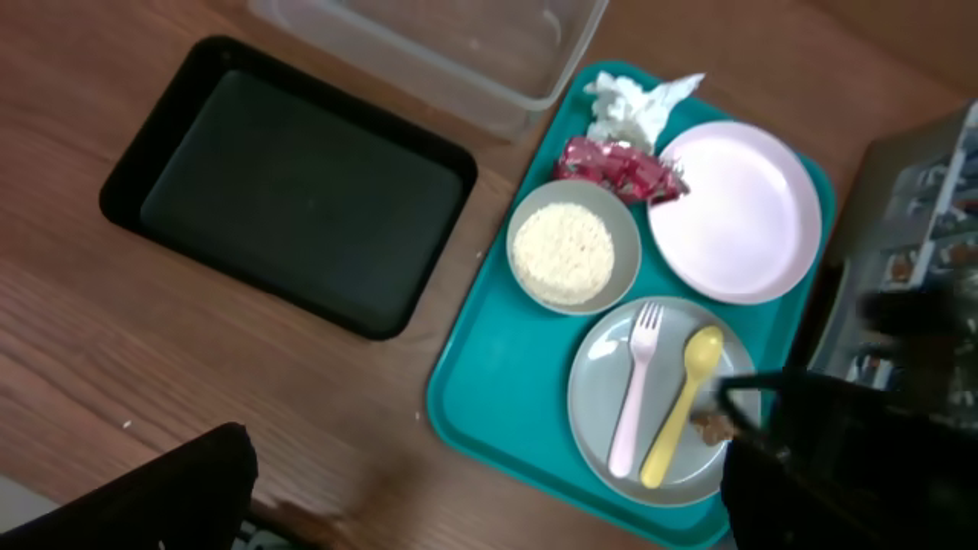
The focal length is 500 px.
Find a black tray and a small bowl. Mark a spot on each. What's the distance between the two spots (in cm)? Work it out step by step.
Black tray: pixel (272, 177), depth ≈ 45.3 cm
Small bowl: pixel (575, 191), depth ≈ 45.3 cm
Gap in the image plane ≈ 27.7 cm
Depth gap = 45.3 − 45.3 = 0.0 cm
Distance = √(gap in the image plane² + depth gap²) = √(27.7² + 0.0²) = 27.7 cm
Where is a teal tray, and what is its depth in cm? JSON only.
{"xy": [497, 388], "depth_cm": 44.9}
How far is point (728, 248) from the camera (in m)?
0.498
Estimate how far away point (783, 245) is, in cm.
50.6
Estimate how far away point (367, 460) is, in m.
0.428
